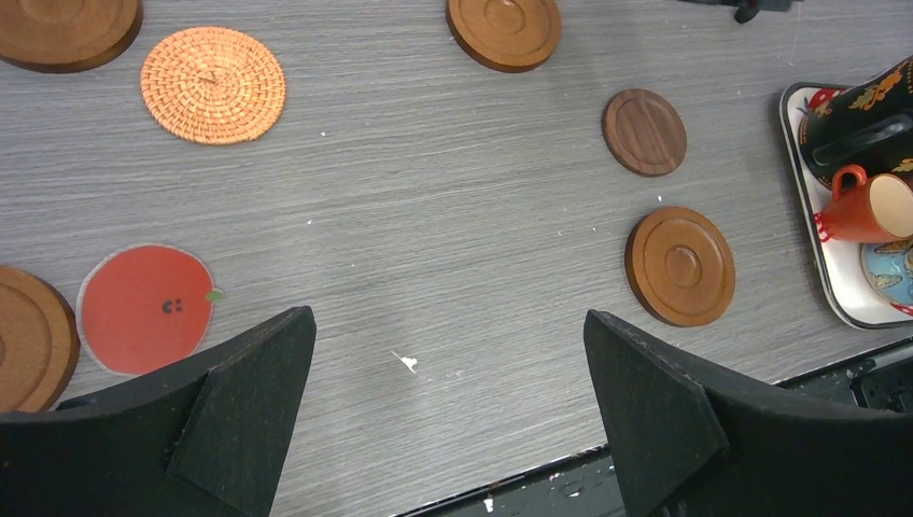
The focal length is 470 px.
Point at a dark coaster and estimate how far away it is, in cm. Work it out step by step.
Pixel: (642, 123)
Edge pixels: (611, 99), (678, 166)
Apparent size = √((678 − 611)² + (166 − 99)²) = 95 px
True size ≈ 9.0 cm
Depth = focal length × true size ÷ apparent size = 470 × 9.0 ÷ 95 = 44.5 cm
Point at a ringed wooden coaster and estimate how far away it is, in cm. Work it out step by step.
Pixel: (679, 263)
Edge pixels: (680, 207), (680, 325)
Apparent size = 325 − 207 = 118 px
True size ≈ 10.8 cm
Depth = focal length × true size ÷ apparent size = 470 × 10.8 ÷ 118 = 43.0 cm
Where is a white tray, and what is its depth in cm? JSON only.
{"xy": [860, 306], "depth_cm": 46.4}
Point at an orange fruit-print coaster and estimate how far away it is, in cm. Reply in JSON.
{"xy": [146, 293], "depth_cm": 30.8}
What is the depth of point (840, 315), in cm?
44.3
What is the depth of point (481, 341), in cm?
36.1
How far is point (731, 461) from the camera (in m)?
0.07
